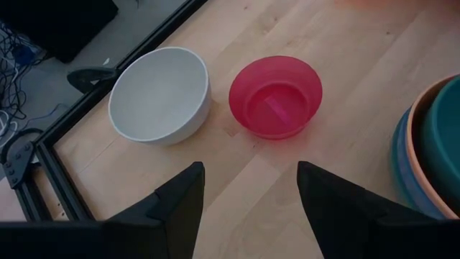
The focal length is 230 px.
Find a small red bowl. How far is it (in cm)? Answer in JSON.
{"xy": [277, 96], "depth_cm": 34.3}
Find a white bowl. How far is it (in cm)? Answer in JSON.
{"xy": [161, 93], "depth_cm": 38.5}
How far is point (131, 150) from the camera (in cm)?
37.5
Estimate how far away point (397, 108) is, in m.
0.294
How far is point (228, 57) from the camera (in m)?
0.401
